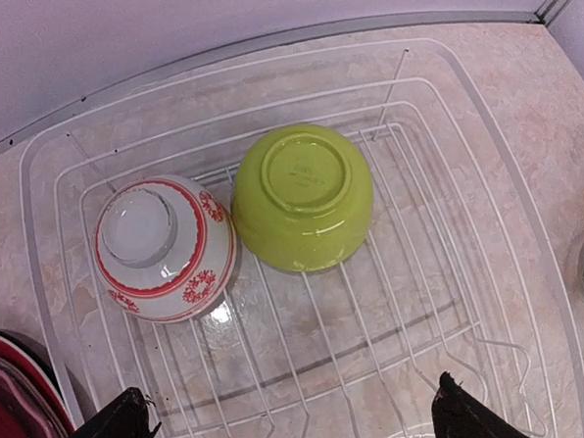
jaw tip to the lime green bowl at pixel (302, 201) distance ... 14.4cm.
